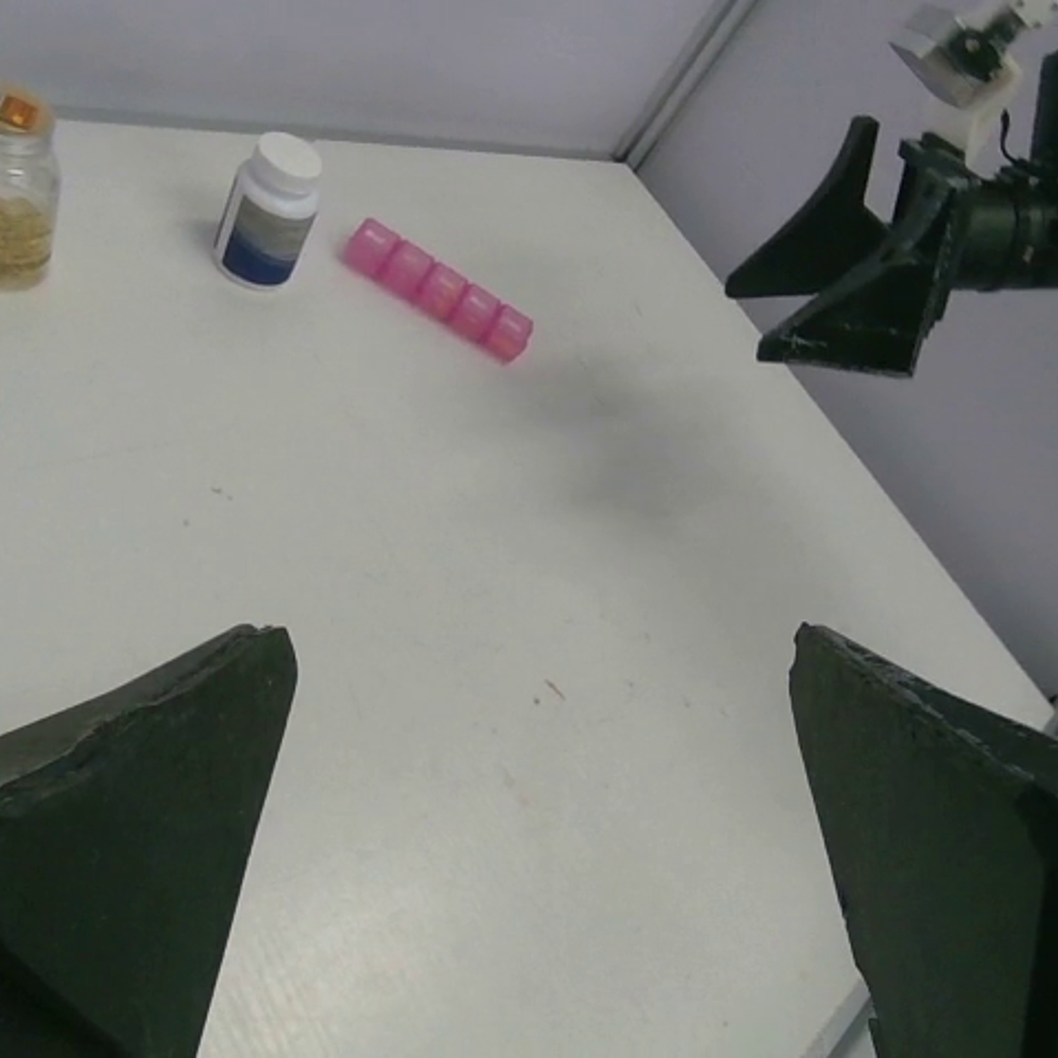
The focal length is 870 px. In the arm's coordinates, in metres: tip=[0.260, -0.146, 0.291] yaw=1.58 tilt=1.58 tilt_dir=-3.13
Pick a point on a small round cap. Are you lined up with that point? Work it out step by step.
Small round cap: pixel (285, 159)
Where the gripper would land if lowered vertically: (200, 977)
Error right in the image ≈ -0.076 m (measured parallel to the ground, though from here the point appears right of the landing spot)
Error up in the image ≈ 0.404 m
Image right, in the arm's axes = (cos(yaw), sin(yaw)) = (cos(1.58), sin(1.58)) = (-0.009, 1.000)
Image up, in the arm's axes = (-sin(yaw), cos(yaw)) = (-1.000, -0.009)
Move = error right × image right + error up × image up = -0.076 × (-0.009, 1.000) + 0.404 × (-1.000, -0.009) = (-0.403, -0.080) m
New position = tip + move = (0.260, -0.146) + (-0.403, -0.080) = (-0.143, -0.226) m
Distance to move = √((-0.403)² + (-0.080)²) = 0.411 m
Lined up (within 0.02 m)? 0.411 ≥ 0.02, so no
